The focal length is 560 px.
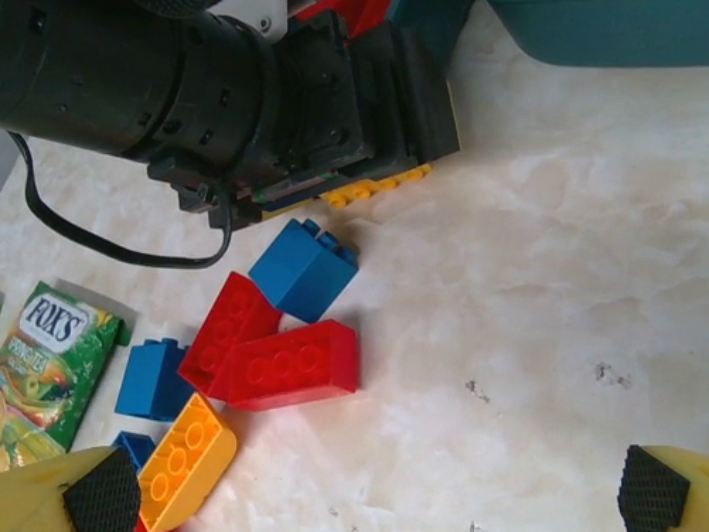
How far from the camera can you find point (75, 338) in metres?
0.380

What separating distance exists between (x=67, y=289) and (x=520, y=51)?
0.388 meters

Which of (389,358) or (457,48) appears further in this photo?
(457,48)

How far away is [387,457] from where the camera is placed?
243 millimetres

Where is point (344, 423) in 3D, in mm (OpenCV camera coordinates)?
(-4, 74, 262)

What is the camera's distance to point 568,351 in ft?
0.707

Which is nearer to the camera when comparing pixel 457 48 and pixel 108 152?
pixel 108 152

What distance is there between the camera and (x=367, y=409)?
0.846 feet

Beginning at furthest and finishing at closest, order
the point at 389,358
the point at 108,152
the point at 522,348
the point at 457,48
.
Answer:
the point at 457,48, the point at 389,358, the point at 522,348, the point at 108,152

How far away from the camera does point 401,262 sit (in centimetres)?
27.8

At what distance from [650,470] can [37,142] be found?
0.698 meters

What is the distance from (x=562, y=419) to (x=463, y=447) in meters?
0.042

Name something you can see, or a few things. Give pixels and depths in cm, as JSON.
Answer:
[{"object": "snack packet", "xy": [31, 379], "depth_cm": 38.0}]

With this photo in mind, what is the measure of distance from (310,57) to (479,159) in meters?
0.104

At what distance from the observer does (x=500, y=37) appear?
297mm

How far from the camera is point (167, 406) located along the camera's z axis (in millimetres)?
306

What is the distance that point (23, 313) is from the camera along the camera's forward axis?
44.3 centimetres

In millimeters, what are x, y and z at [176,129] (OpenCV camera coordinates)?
(-56, -43, 176)
